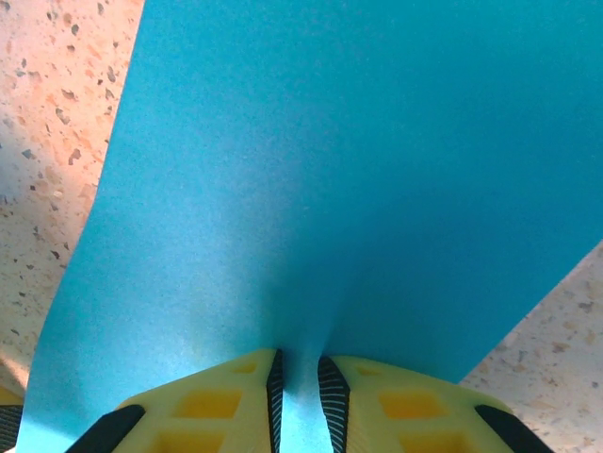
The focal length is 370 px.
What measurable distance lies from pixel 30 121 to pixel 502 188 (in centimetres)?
10.5

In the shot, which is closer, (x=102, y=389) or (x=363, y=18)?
(x=363, y=18)

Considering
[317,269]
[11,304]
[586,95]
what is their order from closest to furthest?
[586,95], [317,269], [11,304]

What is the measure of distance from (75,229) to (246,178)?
0.165 ft

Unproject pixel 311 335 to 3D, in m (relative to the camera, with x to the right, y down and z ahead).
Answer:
(0.002, 0.025, 0.088)

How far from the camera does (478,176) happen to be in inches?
2.68

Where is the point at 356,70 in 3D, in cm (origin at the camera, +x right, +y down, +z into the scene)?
(1.0, -2.9, 6.7)

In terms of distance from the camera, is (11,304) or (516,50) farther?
(11,304)

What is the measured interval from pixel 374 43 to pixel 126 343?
0.097 metres

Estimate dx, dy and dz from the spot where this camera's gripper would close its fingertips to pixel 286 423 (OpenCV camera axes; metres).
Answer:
(-0.006, 0.017, 0.005)

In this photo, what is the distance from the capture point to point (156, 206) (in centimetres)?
8.5

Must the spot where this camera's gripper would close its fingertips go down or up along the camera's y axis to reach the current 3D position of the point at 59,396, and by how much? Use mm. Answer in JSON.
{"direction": "down", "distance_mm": 18}

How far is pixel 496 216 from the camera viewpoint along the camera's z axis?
0.228 feet

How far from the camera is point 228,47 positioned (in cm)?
7.1

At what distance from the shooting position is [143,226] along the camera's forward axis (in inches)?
3.47

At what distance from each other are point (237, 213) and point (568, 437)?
8.9 centimetres

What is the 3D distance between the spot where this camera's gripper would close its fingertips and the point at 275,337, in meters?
0.012

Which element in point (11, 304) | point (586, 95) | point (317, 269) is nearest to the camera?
point (586, 95)

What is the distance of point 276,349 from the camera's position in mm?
89

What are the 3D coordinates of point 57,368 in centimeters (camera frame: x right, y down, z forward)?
(-7.5, 4.2, 11.2)

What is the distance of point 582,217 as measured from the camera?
2.59 inches

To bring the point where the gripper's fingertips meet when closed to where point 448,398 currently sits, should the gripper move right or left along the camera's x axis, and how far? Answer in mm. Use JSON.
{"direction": "right", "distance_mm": 24}

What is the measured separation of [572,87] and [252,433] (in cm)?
7.5

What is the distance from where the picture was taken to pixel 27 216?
0.317 feet

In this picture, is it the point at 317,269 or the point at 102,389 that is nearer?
the point at 317,269

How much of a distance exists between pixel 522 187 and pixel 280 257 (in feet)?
0.163

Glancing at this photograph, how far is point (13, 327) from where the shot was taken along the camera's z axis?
113mm
